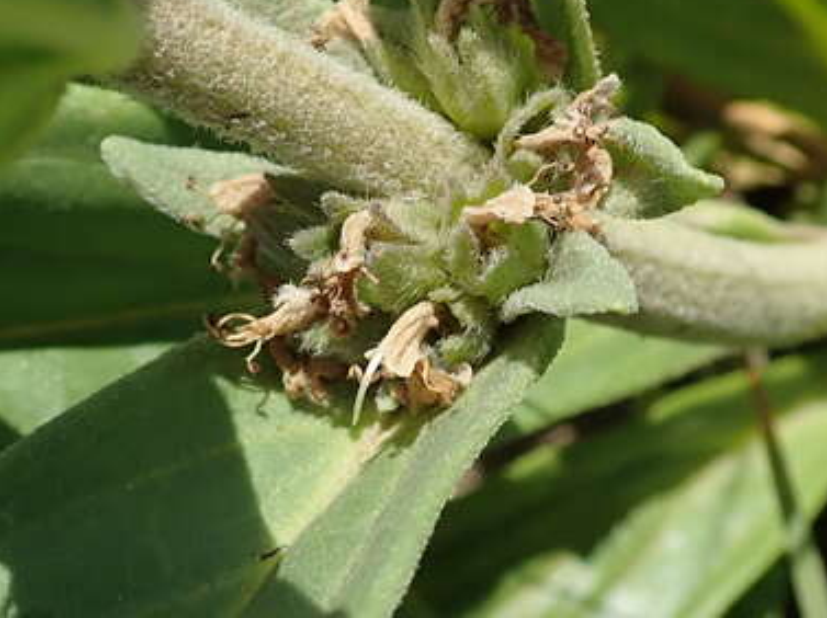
What is the maximum extent of the curled dried petal at (398, 349)? Report lengths in millimeters.
12
Can you measure the brown dried floret at (503, 12) to the hairy stem at (284, 93)? Report lengths in millimeters.
28
Quick check: width of the hairy stem at (284, 93)? Report lengths in millimeters.
9
Along the viewing direction, how far away is the hairy stem at (284, 93)? Report lengths in millimeters.
207
How wide is the curled dried petal at (398, 349) where the fingers would close on it? Report lengths in millimeters.
3
What distance separates the curled dried petal at (398, 349) from the camera? Report lengths in millimeters.
217
